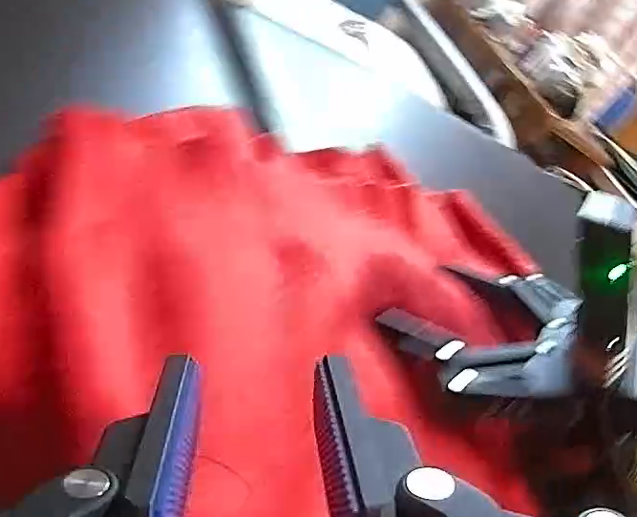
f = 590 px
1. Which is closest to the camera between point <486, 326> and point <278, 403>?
Point <278, 403>.
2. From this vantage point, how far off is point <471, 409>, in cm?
27.6 cm.
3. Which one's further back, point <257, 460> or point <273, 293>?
Point <273, 293>.
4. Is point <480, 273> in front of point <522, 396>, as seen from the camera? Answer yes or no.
No.
